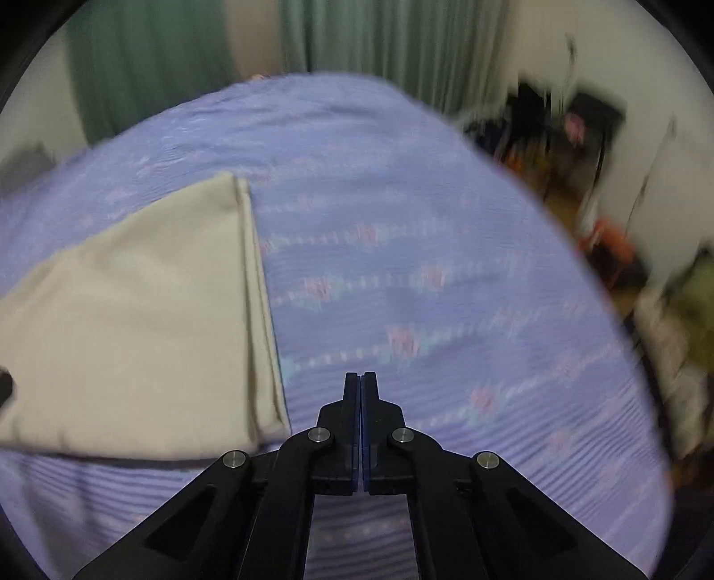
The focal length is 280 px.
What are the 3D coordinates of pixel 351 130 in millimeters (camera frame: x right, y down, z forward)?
(-14, -278, 369)

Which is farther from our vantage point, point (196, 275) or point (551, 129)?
point (551, 129)

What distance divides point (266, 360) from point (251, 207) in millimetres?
158

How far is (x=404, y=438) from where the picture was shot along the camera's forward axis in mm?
73

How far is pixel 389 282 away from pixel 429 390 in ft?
0.273

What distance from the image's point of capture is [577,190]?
4.247 ft

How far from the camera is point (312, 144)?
327 mm

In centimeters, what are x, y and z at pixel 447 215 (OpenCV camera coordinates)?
(8.9, -9.2, 25.6)

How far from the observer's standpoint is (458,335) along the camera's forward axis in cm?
17.9

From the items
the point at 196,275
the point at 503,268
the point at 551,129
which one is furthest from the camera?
the point at 551,129

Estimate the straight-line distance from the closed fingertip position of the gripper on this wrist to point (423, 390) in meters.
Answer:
0.047

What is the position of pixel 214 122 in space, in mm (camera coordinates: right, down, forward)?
(-305, -386, 418)

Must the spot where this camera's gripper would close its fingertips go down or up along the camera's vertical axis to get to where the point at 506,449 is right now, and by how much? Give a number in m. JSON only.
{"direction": "down", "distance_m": 0.052}

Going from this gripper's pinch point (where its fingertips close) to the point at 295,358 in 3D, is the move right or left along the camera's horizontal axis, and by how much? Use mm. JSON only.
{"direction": "left", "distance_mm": 40}

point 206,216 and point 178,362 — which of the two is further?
point 206,216

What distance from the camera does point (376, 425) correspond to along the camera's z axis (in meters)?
0.084

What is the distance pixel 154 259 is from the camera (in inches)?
7.82

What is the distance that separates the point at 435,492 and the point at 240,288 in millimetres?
178

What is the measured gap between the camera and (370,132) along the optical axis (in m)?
0.367

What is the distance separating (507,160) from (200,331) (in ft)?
6.774

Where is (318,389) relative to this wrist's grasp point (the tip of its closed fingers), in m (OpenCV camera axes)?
(-0.025, 0.012, 0.023)

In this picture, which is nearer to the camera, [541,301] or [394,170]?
[541,301]

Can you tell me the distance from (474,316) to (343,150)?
0.892ft

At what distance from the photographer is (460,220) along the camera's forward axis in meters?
0.254

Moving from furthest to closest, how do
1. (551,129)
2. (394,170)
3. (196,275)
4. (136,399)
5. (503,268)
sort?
(551,129)
(394,170)
(503,268)
(196,275)
(136,399)

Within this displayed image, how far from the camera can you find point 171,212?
21.2 cm

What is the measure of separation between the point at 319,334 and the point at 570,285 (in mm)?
252
